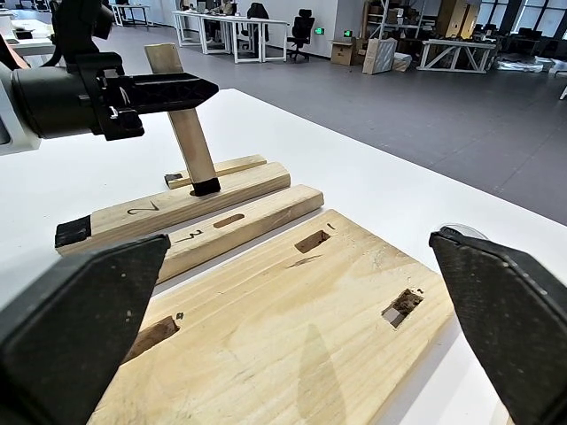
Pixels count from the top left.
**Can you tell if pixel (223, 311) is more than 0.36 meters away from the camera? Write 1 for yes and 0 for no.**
0

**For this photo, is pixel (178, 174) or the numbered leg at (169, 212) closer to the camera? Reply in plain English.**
Looks like the numbered leg at (169, 212).

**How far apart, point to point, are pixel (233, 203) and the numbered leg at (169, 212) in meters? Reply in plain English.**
Just about 0.071 meters.

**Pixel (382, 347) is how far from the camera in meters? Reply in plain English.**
Somewhere near 0.162 meters.

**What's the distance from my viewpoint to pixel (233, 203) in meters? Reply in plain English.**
Roughly 0.313 meters from the viewpoint.

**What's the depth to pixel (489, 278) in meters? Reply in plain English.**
The camera is 0.068 meters from pixel (489, 278).

